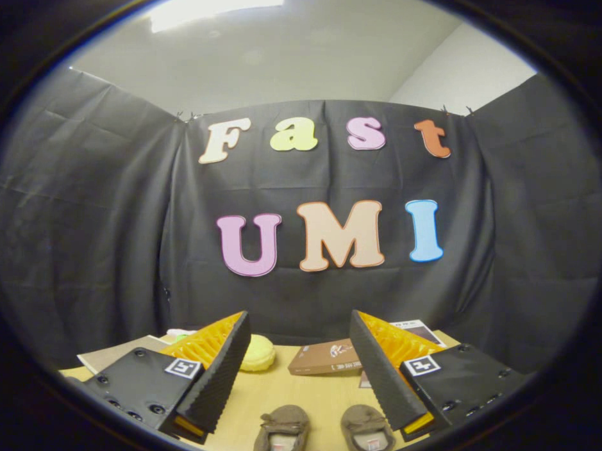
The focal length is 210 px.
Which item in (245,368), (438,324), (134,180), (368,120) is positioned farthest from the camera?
(368,120)

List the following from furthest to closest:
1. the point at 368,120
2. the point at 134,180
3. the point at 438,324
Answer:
1. the point at 368,120
2. the point at 134,180
3. the point at 438,324

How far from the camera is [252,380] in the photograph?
1.400ft

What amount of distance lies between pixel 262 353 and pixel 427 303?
704 mm

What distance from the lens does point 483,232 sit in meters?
0.725

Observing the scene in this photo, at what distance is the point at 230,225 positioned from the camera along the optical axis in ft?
3.155

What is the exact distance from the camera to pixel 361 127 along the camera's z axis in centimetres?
95.8

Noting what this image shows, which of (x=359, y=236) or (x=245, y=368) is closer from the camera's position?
(x=245, y=368)

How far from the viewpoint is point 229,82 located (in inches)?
64.34

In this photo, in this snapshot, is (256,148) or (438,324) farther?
(256,148)

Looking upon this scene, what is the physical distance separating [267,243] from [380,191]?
1.856ft

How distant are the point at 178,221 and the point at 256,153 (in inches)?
22.73

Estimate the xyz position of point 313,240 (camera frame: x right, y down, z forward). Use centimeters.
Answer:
(5.1, 7.3, 88.2)

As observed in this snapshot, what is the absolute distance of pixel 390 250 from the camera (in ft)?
2.694

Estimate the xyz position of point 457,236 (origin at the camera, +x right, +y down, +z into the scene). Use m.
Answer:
(0.705, 0.047, 0.759)

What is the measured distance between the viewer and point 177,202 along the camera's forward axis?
0.998m

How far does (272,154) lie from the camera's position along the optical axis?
3.286 feet

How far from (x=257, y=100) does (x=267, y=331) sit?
2.529 meters

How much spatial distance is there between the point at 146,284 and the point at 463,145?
1.870 meters

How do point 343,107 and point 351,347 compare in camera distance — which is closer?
point 351,347

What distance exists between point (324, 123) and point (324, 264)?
2.706 feet

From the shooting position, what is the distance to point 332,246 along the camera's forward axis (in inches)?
34.00

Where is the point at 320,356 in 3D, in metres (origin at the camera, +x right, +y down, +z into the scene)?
(0.055, 0.446, 0.509)
